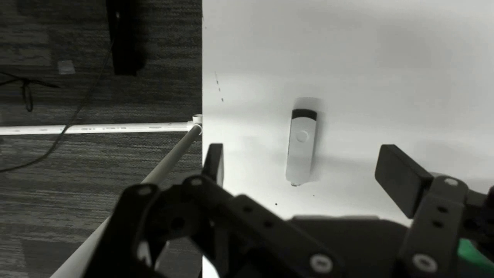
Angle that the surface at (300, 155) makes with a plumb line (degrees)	87
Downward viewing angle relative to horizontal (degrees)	75
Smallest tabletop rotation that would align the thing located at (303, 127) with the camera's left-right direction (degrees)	87
